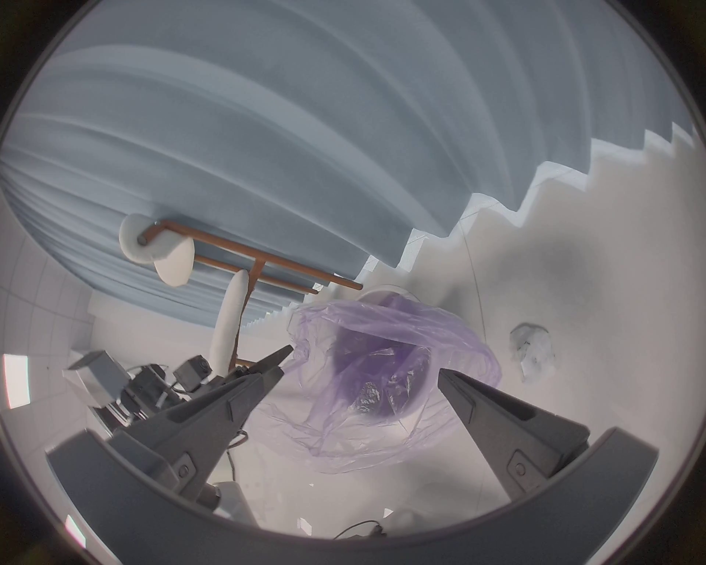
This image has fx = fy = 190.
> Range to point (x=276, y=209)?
approximately 51 centimetres
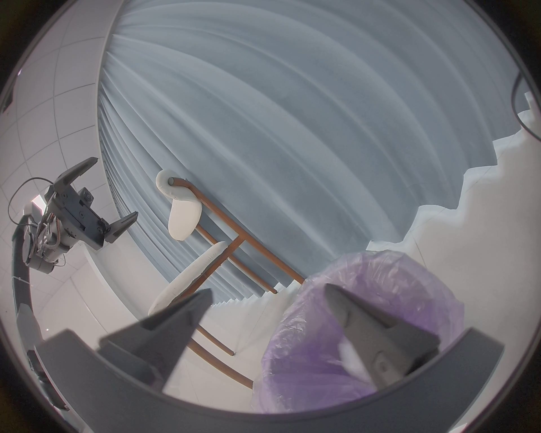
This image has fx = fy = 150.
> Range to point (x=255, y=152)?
approximately 43 centimetres
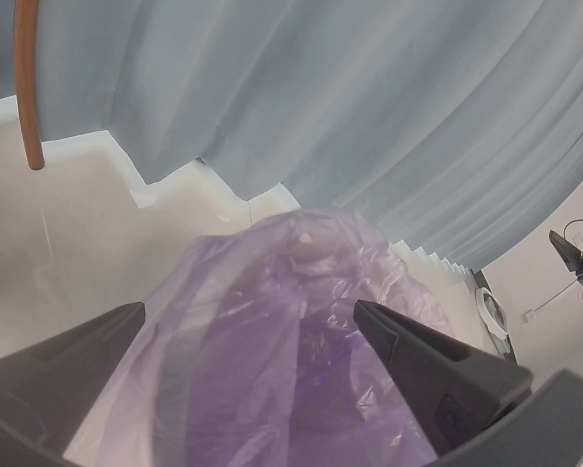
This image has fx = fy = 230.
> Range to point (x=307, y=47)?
approximately 26 centimetres
